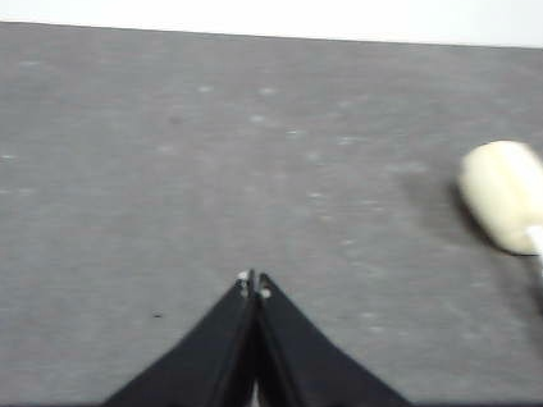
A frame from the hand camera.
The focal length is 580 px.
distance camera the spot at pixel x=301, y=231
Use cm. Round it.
It's about 38 centimeters away.
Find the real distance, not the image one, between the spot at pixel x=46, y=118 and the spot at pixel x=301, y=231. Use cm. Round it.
approx 25 centimeters
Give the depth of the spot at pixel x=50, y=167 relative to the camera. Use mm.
About 418 millimeters.
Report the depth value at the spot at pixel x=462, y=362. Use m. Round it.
The camera is 0.30 meters from the spot at pixel x=462, y=362.
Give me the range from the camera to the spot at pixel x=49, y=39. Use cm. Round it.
It's roughly 65 centimeters from the lens.
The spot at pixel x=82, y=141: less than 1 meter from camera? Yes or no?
Yes
